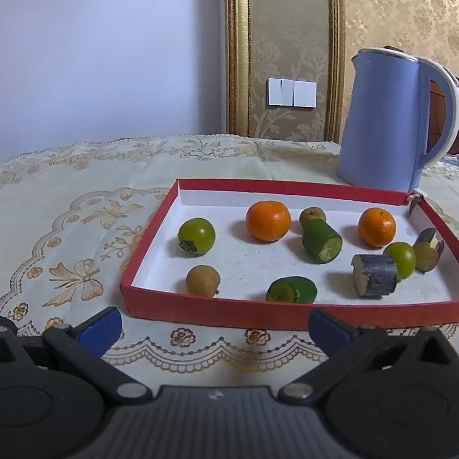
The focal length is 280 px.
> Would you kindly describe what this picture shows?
A black gripper faces a red-rimmed white tray of small fruits and cut vegetable pieces on a patterned tablecloth, with a blue jug-like vessel behind it.
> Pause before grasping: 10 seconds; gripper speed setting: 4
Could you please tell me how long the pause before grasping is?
The pause before grasping is 10 seconds.
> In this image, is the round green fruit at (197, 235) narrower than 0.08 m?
yes
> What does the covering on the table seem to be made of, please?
It seems to be made of fabric or a cloth-like plastic with a decorative floral pattern.
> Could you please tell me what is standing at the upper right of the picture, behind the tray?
It is a blue pitcher or kettle with a handle on its right side.
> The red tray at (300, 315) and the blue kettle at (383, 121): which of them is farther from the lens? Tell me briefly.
Farther: the blue kettle
